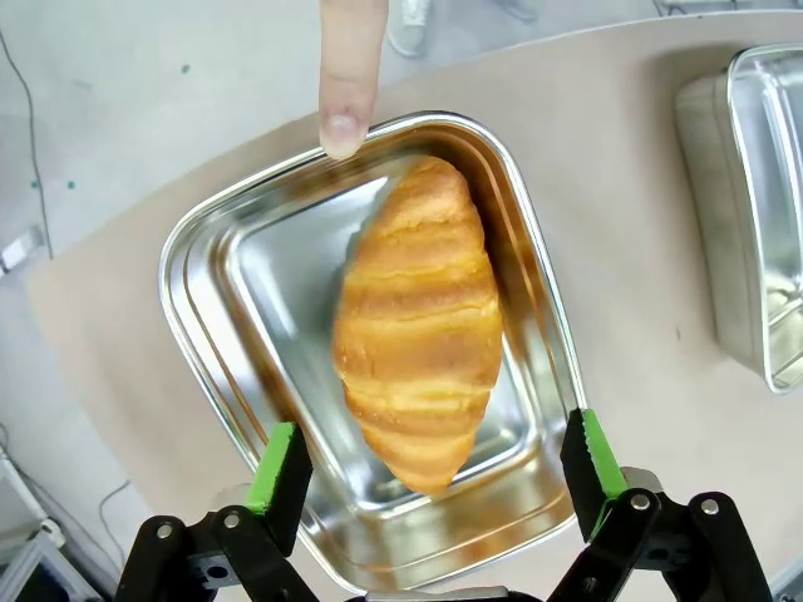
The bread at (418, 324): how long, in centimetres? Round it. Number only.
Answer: 13
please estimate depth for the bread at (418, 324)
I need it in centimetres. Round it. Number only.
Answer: 16
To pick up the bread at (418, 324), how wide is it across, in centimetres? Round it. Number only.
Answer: 6
